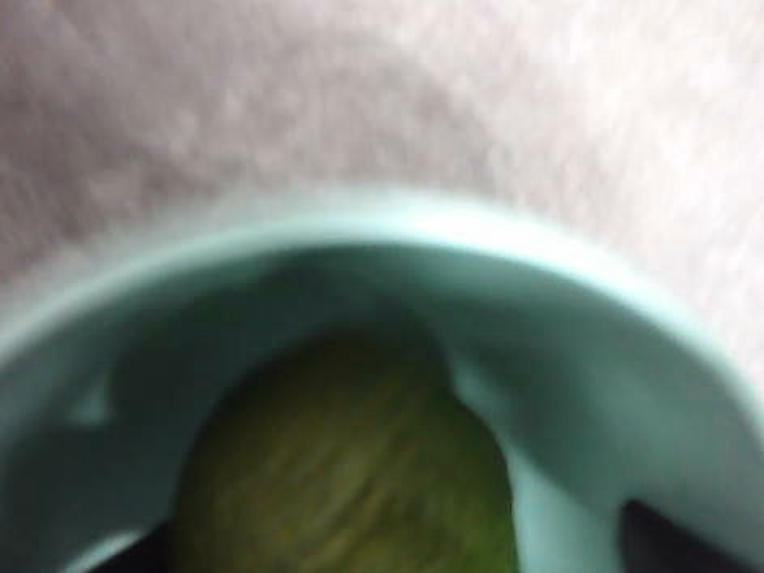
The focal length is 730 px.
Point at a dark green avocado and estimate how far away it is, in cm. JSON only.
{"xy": [347, 557], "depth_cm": 8.4}
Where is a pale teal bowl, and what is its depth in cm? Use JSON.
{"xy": [371, 235], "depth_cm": 12.3}
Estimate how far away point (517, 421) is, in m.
0.141
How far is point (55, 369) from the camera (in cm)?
11.9
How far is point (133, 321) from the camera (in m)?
0.115
